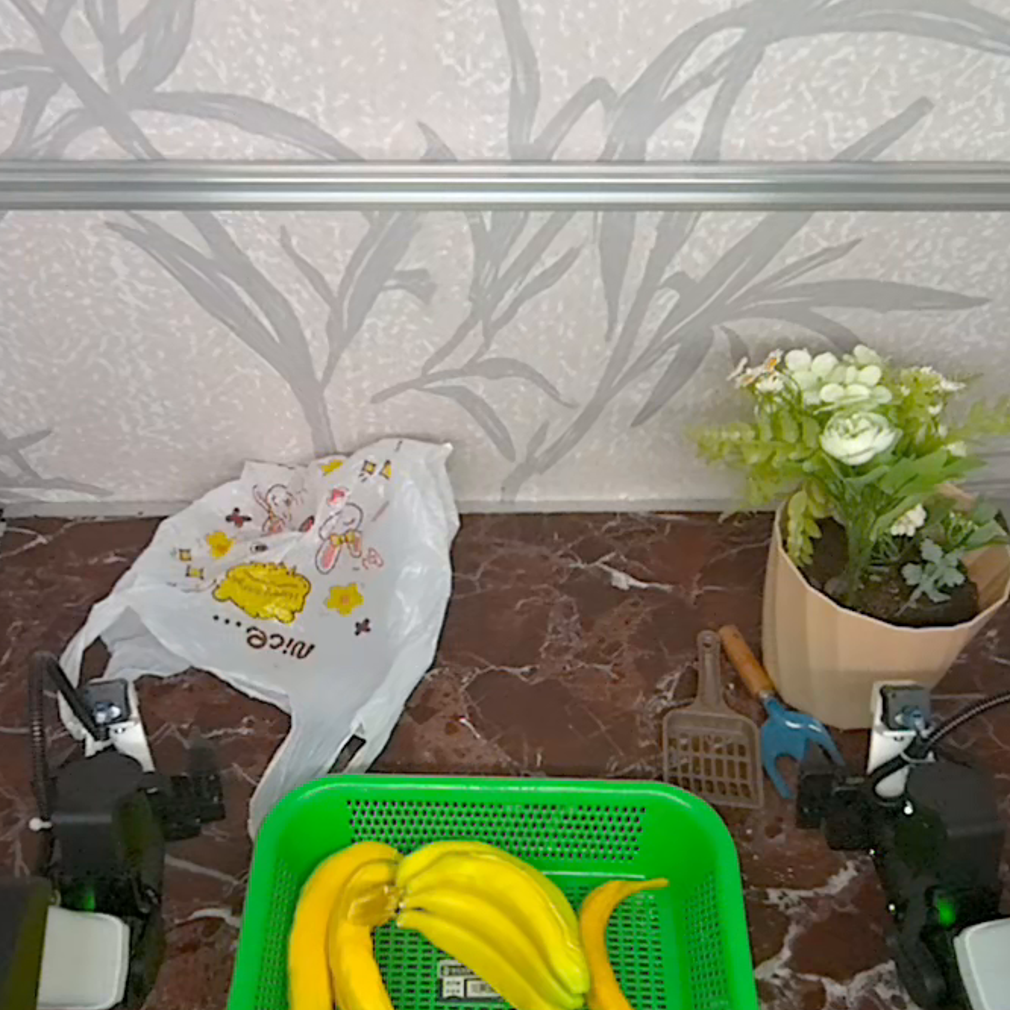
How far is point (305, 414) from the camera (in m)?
1.182
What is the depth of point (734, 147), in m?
0.959
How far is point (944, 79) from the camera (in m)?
0.918
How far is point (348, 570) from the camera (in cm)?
110.6
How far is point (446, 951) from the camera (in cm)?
88.2
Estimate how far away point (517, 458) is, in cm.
122.4
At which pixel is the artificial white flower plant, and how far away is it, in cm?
(862, 454), 86.0 cm
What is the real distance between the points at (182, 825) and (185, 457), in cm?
48.0
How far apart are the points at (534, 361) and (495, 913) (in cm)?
55.7
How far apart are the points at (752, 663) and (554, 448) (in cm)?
32.2
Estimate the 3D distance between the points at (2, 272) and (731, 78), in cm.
67.2
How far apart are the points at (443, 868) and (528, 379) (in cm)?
52.2
